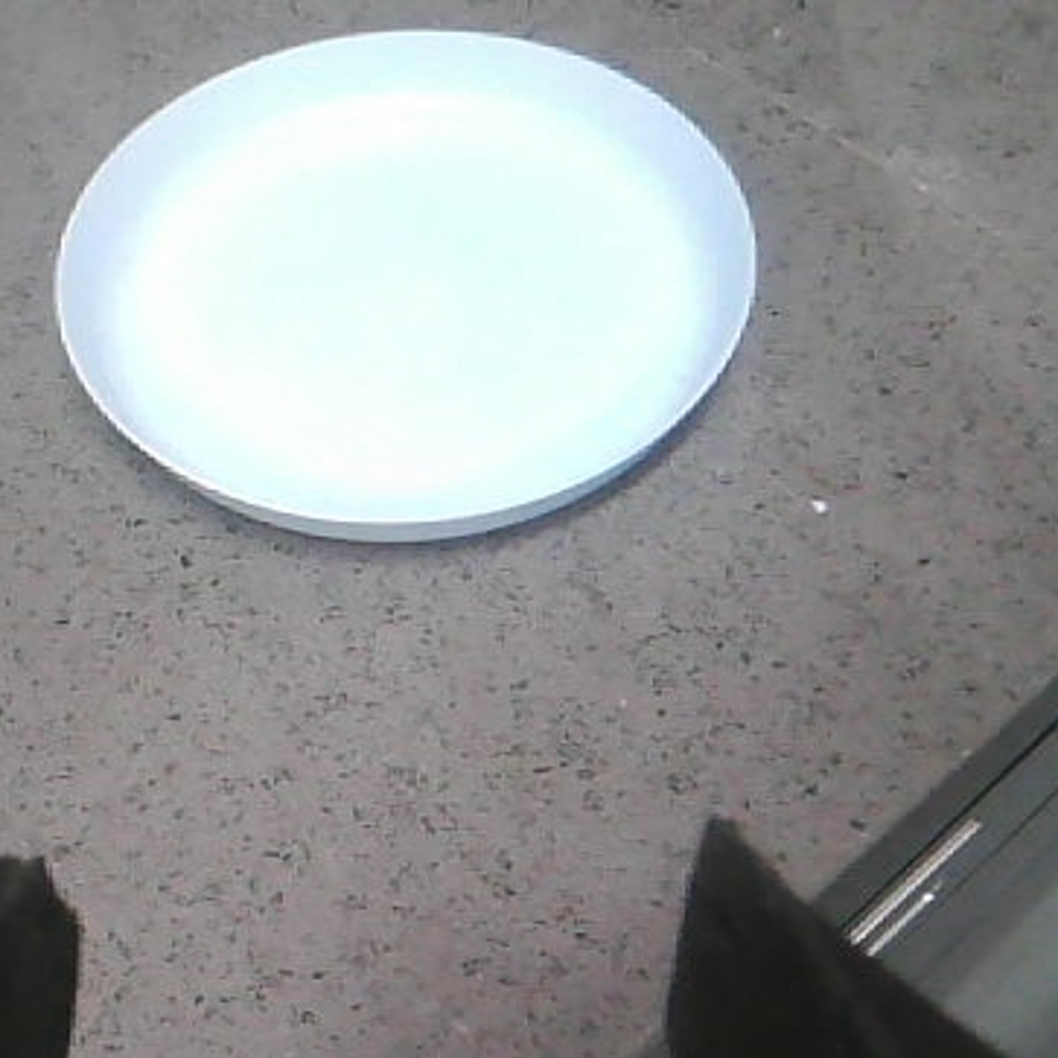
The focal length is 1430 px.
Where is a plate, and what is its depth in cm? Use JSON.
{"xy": [400, 284], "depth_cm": 39.3}
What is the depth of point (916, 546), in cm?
34.1
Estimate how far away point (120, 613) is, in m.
0.344
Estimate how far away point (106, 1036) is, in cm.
28.9
